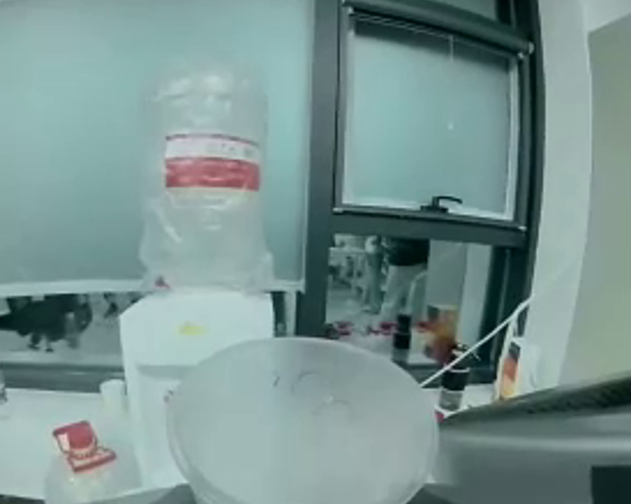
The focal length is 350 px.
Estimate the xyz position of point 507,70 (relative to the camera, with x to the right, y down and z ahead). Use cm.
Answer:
(83.4, -82.1, 140.3)

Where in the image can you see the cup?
(301,470)

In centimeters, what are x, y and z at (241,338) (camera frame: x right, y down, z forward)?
(-13.9, 16.1, 63.0)

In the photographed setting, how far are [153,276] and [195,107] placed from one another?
0.35 m

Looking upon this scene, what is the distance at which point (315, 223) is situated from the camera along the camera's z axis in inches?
47.50

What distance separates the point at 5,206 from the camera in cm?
106.1

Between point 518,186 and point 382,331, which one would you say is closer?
point 518,186

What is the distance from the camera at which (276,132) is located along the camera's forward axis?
1.23 meters

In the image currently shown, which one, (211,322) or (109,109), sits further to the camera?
(109,109)

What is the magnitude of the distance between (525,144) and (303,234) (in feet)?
3.33

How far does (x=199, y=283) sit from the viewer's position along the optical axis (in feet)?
2.25

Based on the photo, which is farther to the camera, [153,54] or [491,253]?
[491,253]

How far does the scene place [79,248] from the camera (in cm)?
113.3

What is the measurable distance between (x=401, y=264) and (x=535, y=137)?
80.2 cm

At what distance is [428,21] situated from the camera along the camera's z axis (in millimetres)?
1257

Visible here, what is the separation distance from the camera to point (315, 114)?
118.3 cm

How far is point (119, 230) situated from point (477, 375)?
61.16 inches

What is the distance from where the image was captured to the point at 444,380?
46.87 inches
